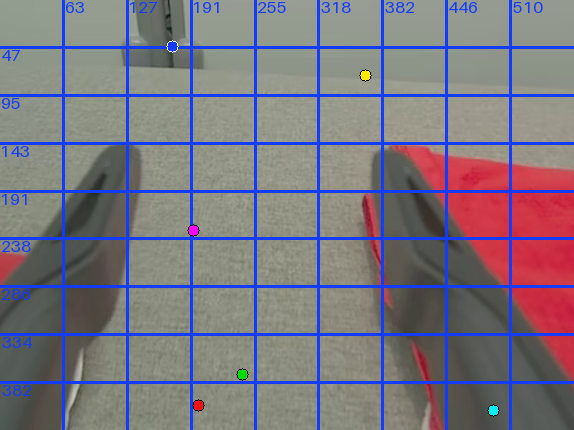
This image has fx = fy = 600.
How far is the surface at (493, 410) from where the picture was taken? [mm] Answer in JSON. {"answer_mm": 68}
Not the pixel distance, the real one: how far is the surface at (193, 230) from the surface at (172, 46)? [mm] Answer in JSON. {"answer_mm": 523}
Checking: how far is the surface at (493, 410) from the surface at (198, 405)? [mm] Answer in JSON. {"answer_mm": 189}
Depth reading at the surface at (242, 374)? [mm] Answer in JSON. {"answer_mm": 250}
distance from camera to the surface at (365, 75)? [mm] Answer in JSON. {"answer_mm": 758}
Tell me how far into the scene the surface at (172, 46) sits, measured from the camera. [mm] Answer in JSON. {"answer_mm": 764}
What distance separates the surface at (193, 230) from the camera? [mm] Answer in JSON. {"answer_mm": 307}
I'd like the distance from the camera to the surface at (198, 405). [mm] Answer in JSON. {"answer_mm": 240}
